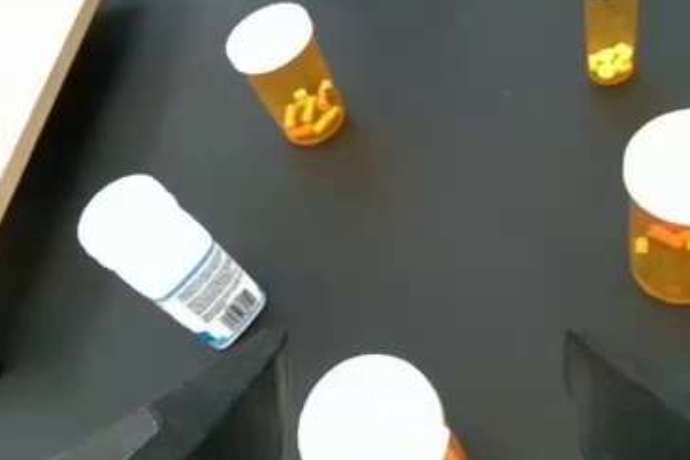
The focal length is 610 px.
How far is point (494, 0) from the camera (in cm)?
36.9
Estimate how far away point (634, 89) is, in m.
0.303
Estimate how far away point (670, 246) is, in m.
0.208
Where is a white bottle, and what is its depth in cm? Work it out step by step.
Position in the image: (144, 236)
Opposite edges: (140, 293), (205, 228)
Span in pixels = √((205 - 140)² + (293 - 228)²) = 92 px
True span ≈ 3.8 cm
Depth = focal length × true span / span in pixels = 610 × 3.8 / 92 = 25.2 cm
